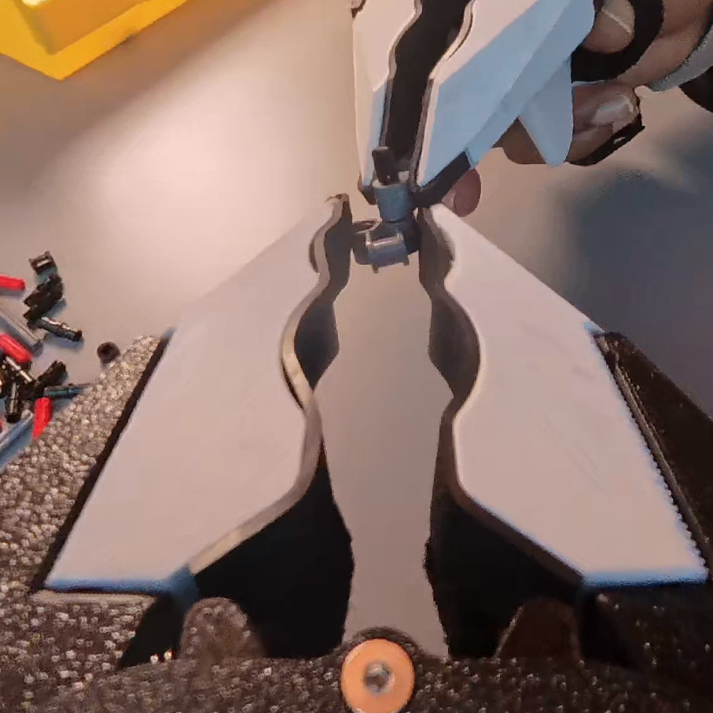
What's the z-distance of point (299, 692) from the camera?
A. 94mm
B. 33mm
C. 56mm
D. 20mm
C. 56mm
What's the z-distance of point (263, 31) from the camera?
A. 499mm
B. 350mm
B. 350mm
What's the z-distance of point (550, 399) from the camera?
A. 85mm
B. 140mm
A. 85mm
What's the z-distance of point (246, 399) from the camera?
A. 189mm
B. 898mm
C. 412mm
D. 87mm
D. 87mm
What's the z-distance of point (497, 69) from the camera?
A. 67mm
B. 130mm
B. 130mm
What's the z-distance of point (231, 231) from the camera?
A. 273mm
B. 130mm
A. 273mm
